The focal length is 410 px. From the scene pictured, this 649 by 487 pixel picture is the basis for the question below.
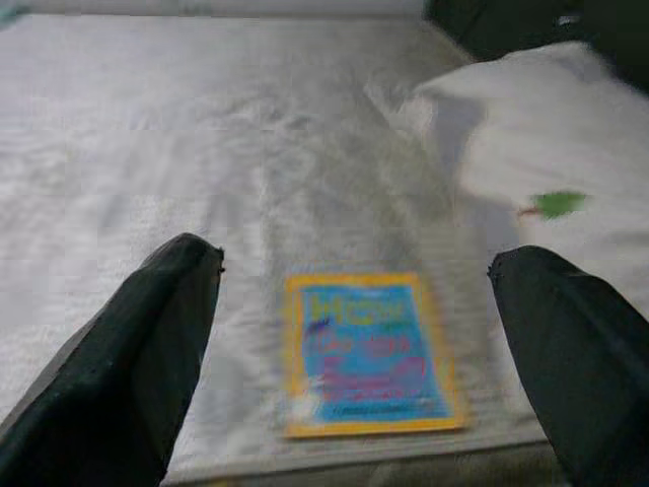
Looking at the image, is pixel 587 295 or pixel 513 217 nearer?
pixel 587 295

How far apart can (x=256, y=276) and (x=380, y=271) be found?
156 millimetres

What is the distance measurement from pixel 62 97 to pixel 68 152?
231mm

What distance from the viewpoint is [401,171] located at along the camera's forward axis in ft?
2.31

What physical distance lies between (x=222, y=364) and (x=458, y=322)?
26.5cm

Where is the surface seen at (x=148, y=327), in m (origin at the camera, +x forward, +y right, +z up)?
(0.064, -0.027, -0.013)

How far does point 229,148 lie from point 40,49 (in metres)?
0.69

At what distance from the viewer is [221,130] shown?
0.77 metres

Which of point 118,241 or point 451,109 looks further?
point 451,109

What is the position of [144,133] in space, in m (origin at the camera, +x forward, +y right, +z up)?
(0.750, -0.331, 0.194)

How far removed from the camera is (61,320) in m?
0.45

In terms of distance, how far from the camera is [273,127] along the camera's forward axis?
0.79 m

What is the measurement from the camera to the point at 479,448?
37.4 cm

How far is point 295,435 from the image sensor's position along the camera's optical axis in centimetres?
36.6

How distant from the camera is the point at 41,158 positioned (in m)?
0.68

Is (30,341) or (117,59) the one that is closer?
(30,341)

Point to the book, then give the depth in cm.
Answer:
[369, 351], 43.0 cm

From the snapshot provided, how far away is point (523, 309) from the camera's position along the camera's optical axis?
89 millimetres
